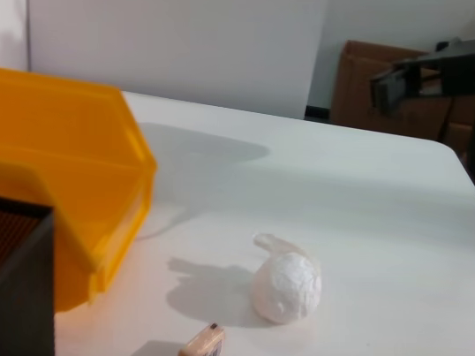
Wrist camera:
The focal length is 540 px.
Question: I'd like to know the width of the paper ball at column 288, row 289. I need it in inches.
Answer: I'd put it at 1.9 in.

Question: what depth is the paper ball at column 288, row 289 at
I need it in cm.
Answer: Close to 36.3 cm.

